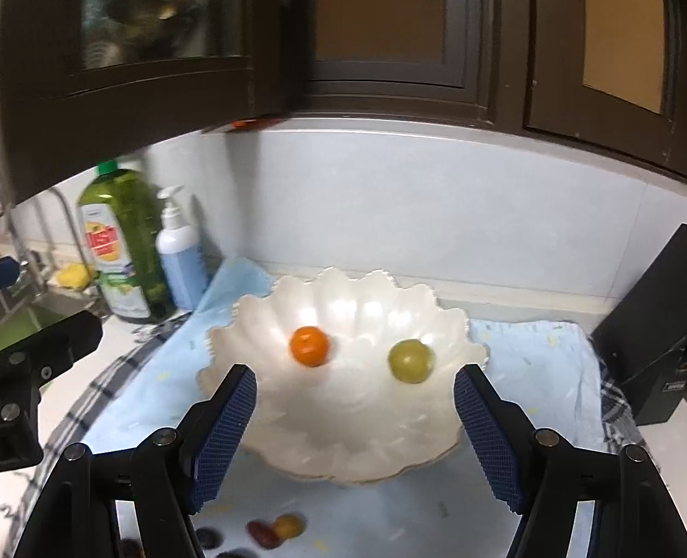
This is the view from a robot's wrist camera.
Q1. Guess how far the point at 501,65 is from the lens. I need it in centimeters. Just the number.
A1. 32.9

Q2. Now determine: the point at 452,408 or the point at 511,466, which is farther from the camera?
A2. point at 452,408

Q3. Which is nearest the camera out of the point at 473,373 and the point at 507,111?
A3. point at 473,373

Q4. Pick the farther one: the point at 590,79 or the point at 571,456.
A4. point at 590,79

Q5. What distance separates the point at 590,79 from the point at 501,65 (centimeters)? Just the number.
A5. 13.3

